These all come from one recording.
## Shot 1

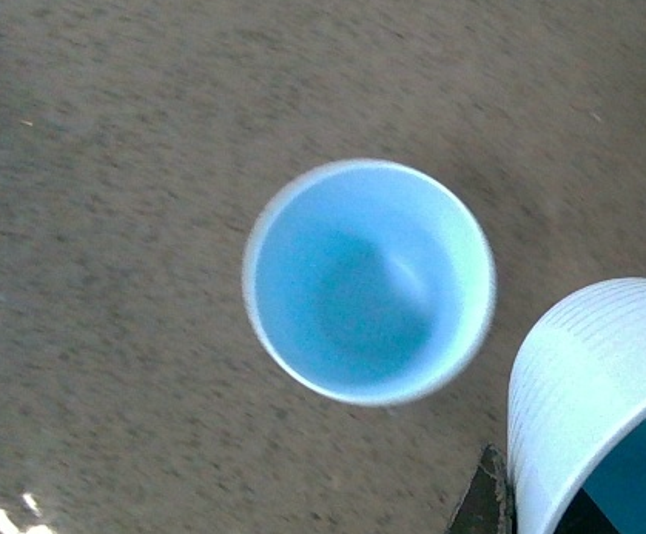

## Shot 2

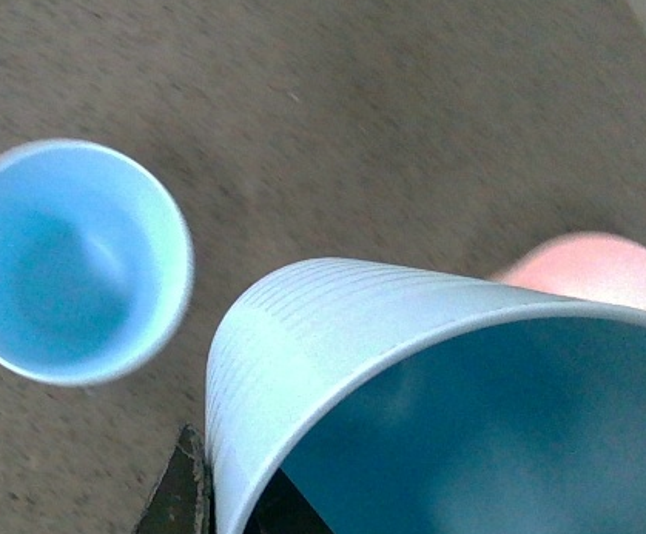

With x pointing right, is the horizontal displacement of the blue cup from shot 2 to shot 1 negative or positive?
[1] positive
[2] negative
1
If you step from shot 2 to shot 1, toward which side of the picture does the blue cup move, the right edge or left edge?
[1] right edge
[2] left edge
1
